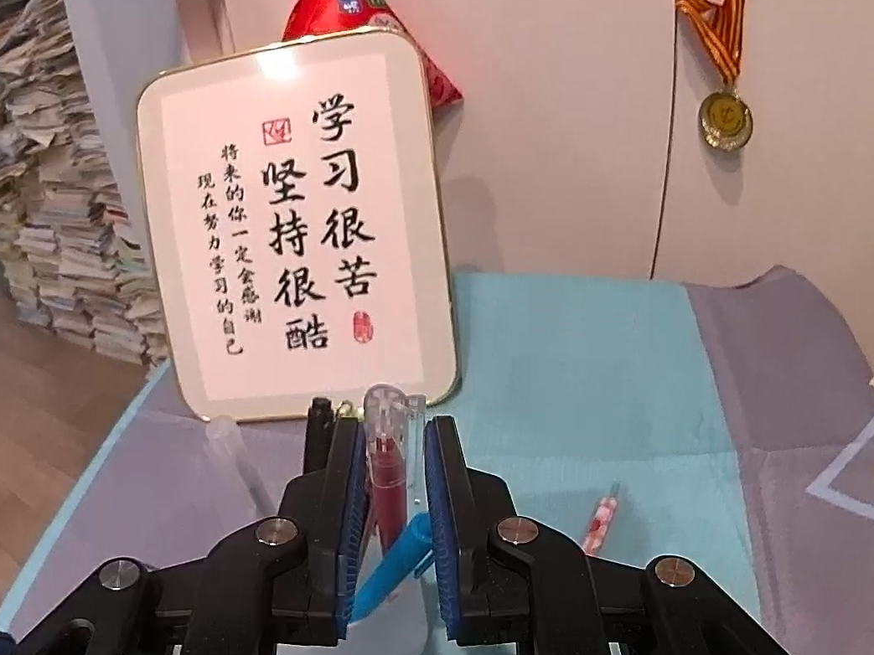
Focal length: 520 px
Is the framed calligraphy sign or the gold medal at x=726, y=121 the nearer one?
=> the framed calligraphy sign
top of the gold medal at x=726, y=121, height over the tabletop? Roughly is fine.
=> 130 millimetres
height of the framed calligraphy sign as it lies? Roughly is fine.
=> 210 millimetres
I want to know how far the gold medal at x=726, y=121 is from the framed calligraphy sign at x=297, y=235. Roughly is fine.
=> 438 millimetres
